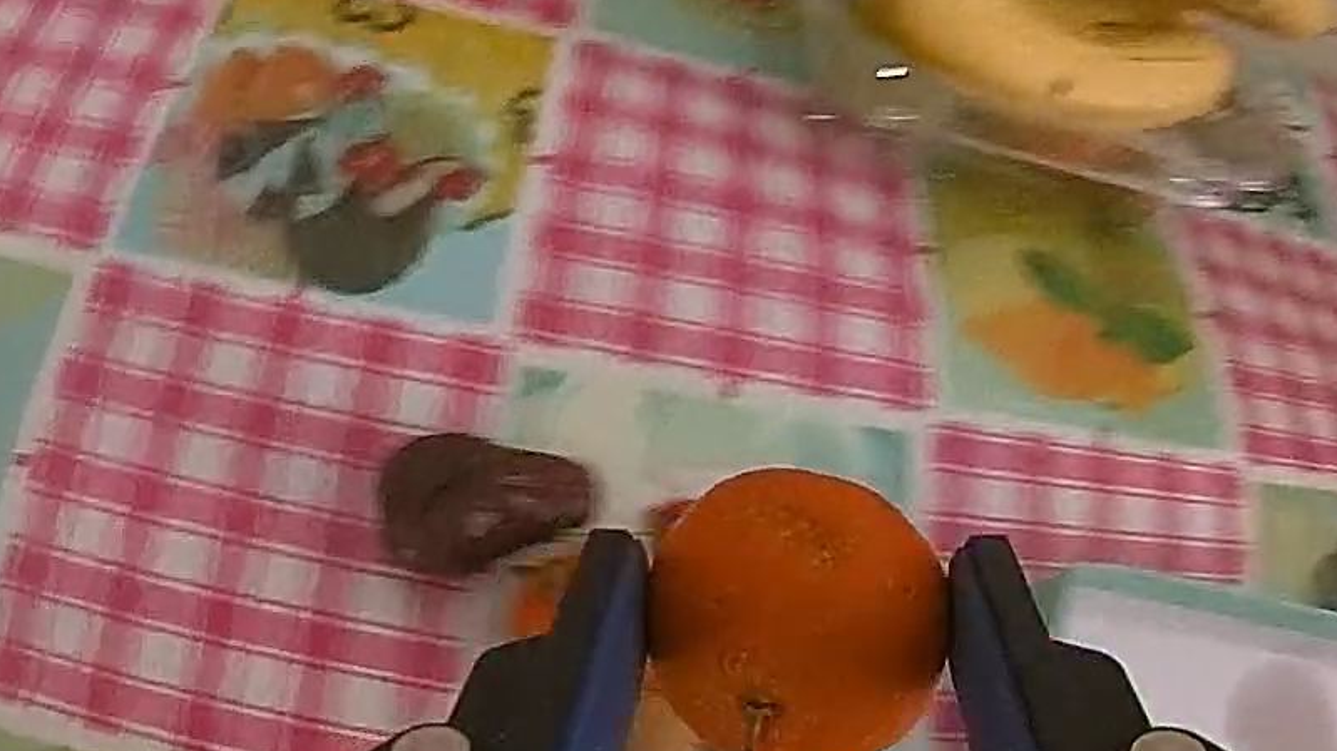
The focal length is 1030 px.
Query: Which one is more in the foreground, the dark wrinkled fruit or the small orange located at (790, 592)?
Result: The small orange.
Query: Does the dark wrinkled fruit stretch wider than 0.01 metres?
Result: Yes.
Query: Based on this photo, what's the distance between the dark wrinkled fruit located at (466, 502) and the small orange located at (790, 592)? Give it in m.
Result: Roughly 0.133 metres.
